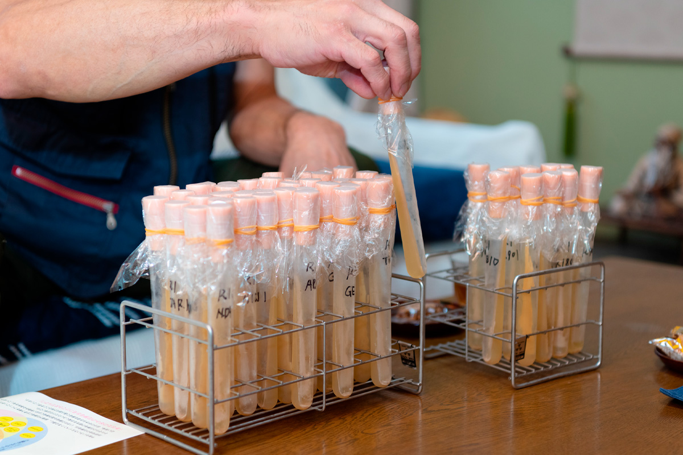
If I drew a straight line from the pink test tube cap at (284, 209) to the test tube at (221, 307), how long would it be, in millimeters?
103 mm.
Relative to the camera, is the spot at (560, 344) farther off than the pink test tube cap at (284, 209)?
Yes.
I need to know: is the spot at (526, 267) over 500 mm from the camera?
Yes.
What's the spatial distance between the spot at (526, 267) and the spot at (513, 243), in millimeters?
28 mm.
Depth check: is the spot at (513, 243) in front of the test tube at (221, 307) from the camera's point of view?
No.
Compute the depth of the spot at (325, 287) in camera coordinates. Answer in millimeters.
949 mm.
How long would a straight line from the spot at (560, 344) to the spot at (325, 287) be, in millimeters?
275 mm.
